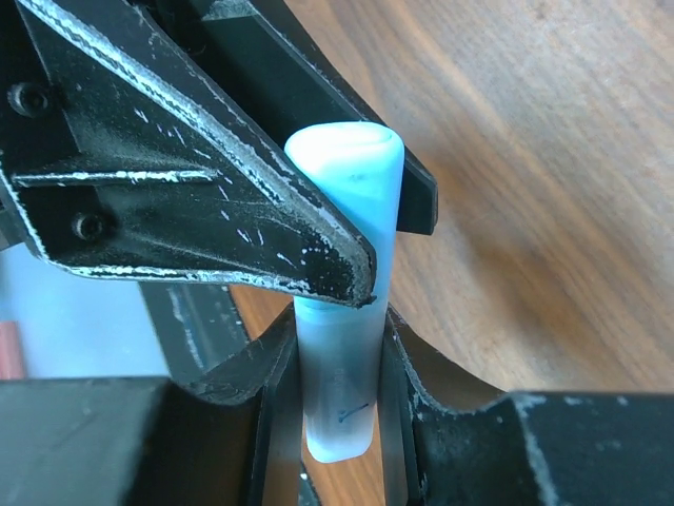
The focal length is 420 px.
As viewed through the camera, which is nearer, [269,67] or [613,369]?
[269,67]

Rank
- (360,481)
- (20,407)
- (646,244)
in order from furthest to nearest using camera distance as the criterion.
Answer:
(360,481), (646,244), (20,407)

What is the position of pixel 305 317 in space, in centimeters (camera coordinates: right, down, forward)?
(-1.0, 1.4, 10.0)

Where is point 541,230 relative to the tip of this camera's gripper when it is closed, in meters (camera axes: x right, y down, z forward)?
(0.100, -0.033, 0.057)

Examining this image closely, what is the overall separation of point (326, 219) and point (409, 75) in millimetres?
203

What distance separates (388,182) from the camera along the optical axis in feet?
0.259

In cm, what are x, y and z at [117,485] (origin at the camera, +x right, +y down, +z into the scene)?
(-1.7, 1.7, 3.1)

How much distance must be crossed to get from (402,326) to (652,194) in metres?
0.144

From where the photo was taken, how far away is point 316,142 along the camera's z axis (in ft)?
0.248

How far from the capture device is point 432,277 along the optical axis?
24.1 centimetres

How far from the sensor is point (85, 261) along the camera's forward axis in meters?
0.098

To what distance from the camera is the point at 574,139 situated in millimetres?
196

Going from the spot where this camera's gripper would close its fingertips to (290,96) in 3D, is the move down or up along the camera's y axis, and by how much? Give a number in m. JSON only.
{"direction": "up", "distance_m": 0.058}

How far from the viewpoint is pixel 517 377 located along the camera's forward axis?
21.6 centimetres

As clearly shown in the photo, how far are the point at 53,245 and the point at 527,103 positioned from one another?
209 mm

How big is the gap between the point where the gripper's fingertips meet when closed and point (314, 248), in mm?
78

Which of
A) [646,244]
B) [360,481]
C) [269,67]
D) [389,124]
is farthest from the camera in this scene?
[360,481]

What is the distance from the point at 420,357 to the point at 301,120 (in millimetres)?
63

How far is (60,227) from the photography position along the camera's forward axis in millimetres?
98

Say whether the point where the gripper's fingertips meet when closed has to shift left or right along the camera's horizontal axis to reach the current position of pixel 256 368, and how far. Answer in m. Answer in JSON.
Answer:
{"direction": "left", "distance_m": 0.017}

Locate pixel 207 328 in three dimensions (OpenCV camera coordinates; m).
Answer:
(-0.118, 0.059, 0.355)

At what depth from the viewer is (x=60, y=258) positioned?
98 millimetres

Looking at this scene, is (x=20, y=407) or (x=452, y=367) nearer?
(x=20, y=407)

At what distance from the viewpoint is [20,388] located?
1.35 inches

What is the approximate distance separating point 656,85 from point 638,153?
0.029m

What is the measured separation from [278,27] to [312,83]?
0.015 m

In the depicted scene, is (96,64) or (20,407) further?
(96,64)
